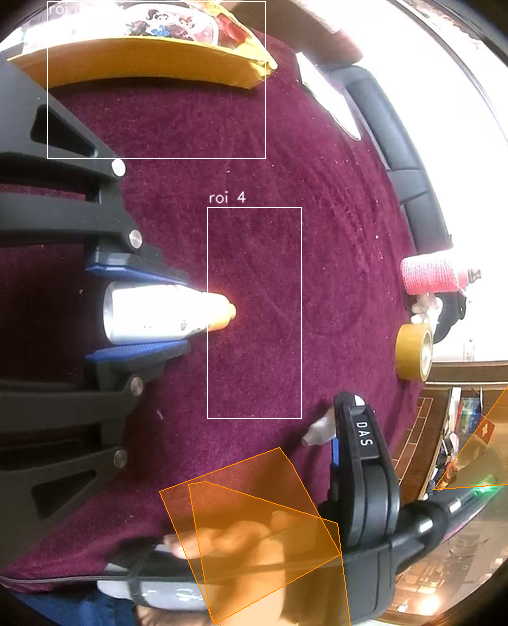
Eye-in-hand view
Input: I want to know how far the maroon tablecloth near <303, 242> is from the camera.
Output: I'd say 7.9 inches.
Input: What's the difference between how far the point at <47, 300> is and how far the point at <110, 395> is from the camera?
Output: 0.9 inches more distance.
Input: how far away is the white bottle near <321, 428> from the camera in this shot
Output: 6.8 inches or so.
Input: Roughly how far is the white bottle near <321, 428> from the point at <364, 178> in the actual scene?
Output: roughly 15.1 inches
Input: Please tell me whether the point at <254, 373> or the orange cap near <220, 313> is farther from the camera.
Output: I think the point at <254, 373>.
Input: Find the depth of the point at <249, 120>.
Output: I'd estimate 6.8 inches.
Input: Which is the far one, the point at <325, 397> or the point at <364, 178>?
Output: The point at <364, 178> is deeper.
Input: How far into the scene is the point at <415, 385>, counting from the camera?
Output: The depth is 16.7 inches.
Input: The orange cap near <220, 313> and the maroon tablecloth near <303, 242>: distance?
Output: Around 4.6 inches, point to point.
